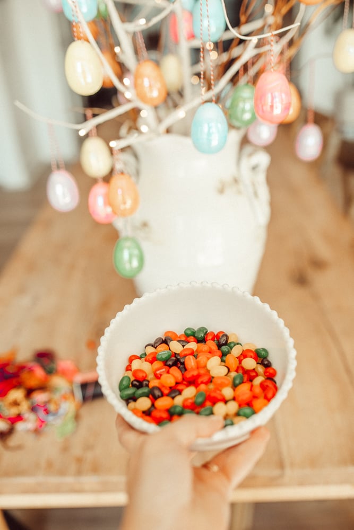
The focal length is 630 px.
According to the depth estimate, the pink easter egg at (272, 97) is 0.663m from the camera.
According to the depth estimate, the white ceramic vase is 0.796m from the camera.
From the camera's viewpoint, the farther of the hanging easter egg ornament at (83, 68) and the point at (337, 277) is the point at (337, 277).
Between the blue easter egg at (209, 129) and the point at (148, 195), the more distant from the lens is the point at (148, 195).
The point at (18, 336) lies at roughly 0.968m from the camera.
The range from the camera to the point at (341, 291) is 1.024m.
